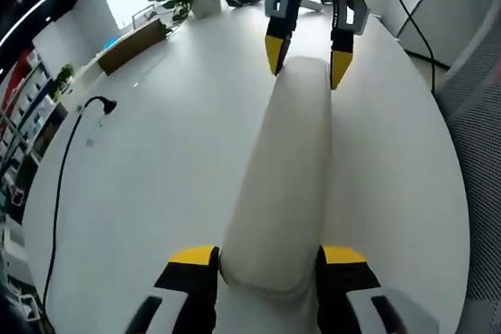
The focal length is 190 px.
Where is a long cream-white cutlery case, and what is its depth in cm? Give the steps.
Position in the image: (285, 167)
Edge pixels: (247, 164), (326, 183)
Size in pixels = √((326 − 247)² + (183 − 164)²) = 81 px
True size ≈ 5.4 cm
Distance from the camera = focal length × true size ÷ size in pixels = 190 × 5.4 ÷ 81 = 12.7 cm
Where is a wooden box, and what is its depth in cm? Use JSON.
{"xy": [133, 45], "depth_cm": 47.1}
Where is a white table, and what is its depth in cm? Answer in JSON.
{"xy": [147, 167], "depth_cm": 18.5}
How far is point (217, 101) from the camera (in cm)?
22.6
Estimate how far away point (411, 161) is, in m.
0.148
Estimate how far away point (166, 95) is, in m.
0.262
